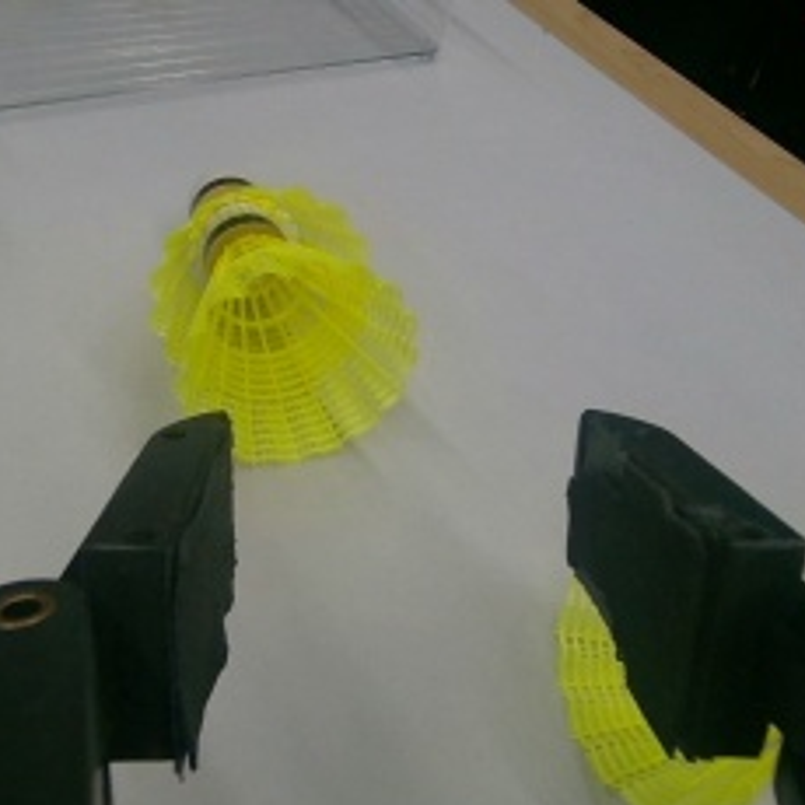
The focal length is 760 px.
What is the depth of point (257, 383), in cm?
22.1
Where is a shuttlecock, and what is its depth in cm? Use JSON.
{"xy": [285, 323], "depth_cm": 22.7}
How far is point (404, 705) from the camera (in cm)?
18.0
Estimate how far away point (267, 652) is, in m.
0.182
